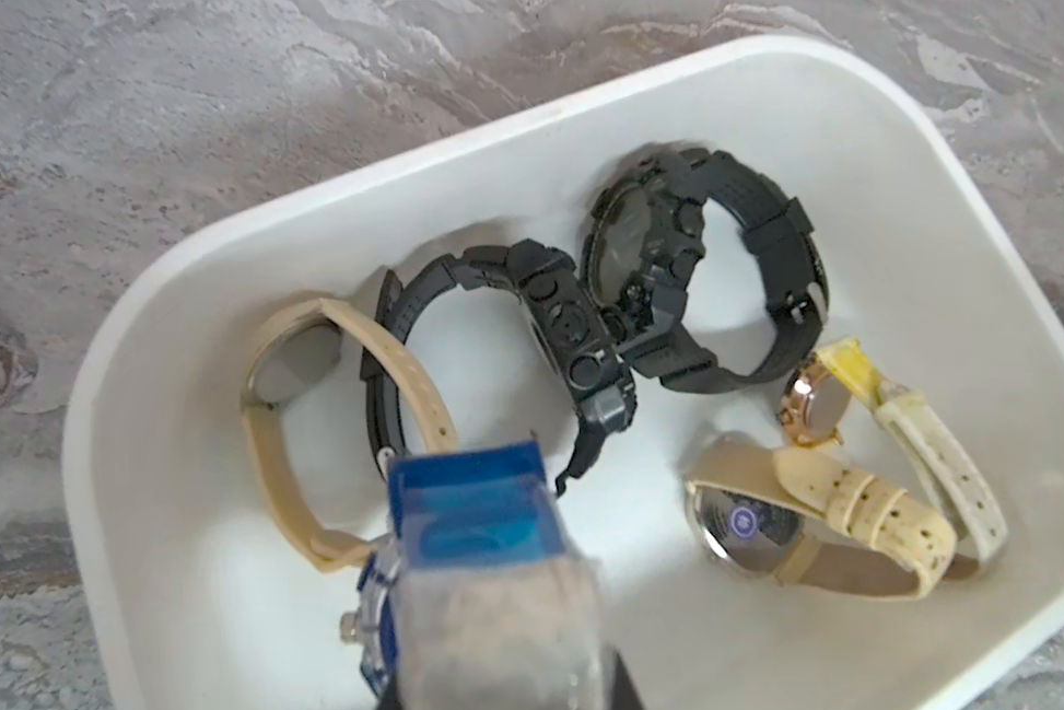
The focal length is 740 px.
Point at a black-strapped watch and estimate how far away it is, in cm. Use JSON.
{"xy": [640, 259], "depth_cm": 20.4}
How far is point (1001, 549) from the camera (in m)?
0.197
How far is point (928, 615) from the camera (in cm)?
19.3
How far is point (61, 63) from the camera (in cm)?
24.0
